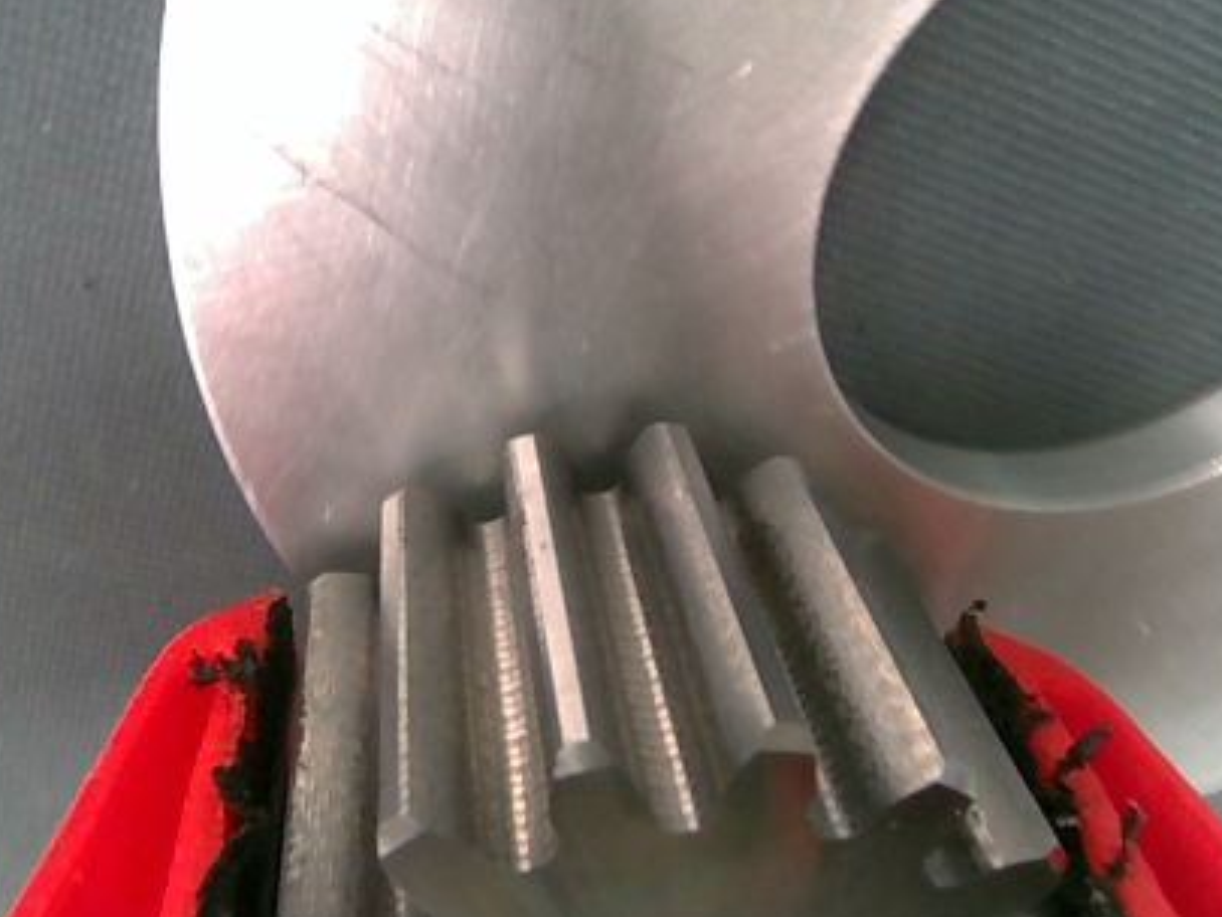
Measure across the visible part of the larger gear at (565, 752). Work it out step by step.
Physical span ≈ 4.4 cm
Edge pixels: (297, 752), (1003, 752)
Span in pixels = 1003 - 297 = 706 px
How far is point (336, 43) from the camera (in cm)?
7.4
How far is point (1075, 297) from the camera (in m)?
0.092
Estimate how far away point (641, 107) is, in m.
0.077
